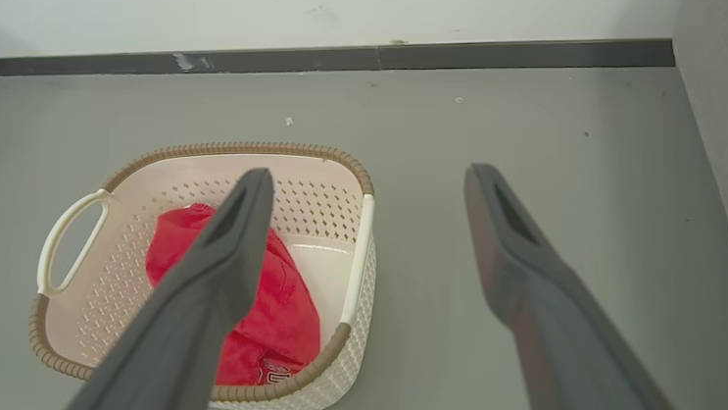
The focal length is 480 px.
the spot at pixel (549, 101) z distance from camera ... 634 millimeters
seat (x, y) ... not in view
